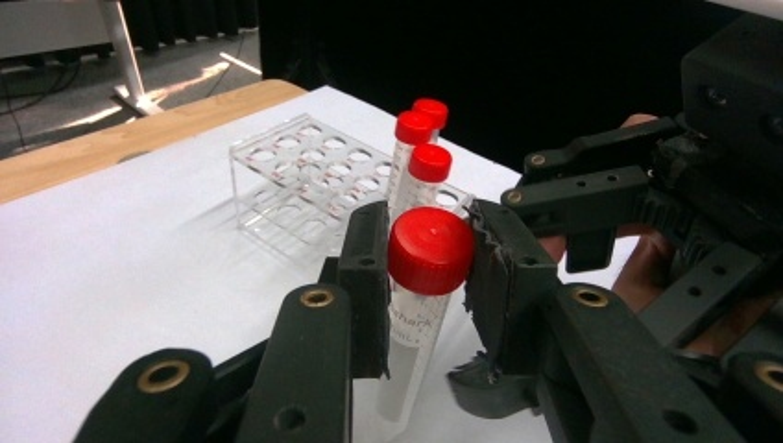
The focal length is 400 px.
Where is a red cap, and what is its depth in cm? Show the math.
Pixel: (427, 167)
Opposite edges: (409, 163), (449, 163)
Size in pixels = 449 - 409 = 40 px
Physical size ≈ 2.0 cm
Depth = focal length × physical size / size in pixels = 400 × 2.0 / 40 = 20.0 cm
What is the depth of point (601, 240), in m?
0.162
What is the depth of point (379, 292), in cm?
7.3
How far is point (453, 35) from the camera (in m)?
0.986
